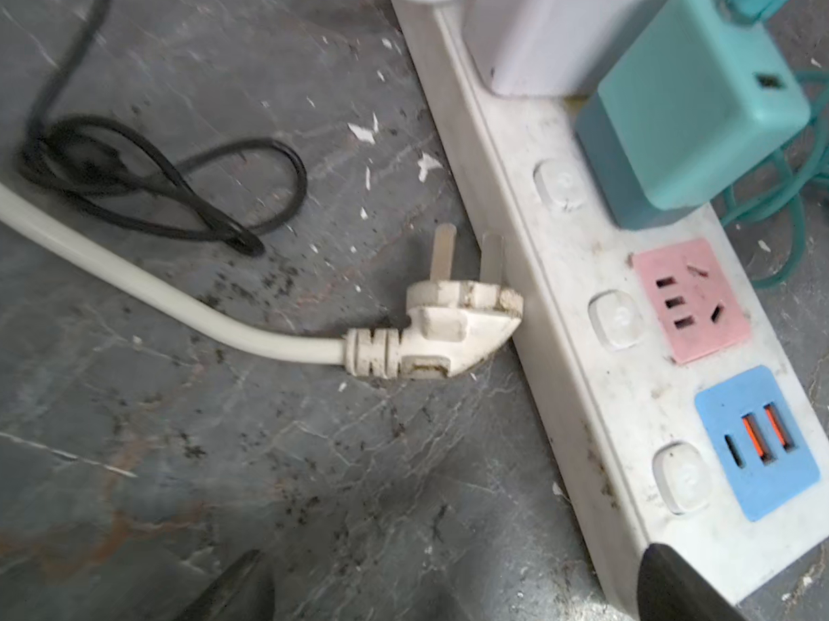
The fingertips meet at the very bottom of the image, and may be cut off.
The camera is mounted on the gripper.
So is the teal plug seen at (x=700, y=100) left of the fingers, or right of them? right
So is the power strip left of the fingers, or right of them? right
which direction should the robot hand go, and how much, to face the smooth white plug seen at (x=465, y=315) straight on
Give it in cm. right 0.2 cm and up 3.5 cm
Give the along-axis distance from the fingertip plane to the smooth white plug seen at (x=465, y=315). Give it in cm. about 4.7 cm
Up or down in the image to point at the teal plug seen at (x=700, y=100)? up
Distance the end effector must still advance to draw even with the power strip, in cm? about 3.1 cm
